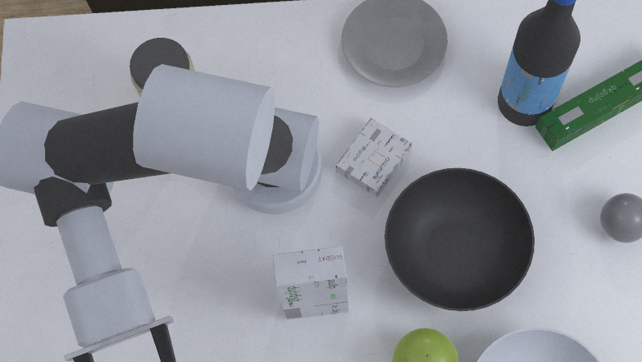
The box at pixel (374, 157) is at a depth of one hundred thirty-one centimetres.
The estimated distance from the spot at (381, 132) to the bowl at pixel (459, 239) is eighteen centimetres.
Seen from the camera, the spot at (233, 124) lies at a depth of eighty-six centimetres.
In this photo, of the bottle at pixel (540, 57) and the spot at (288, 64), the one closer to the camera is the bottle at pixel (540, 57).
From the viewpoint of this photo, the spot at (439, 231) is one hundred thirty centimetres away.
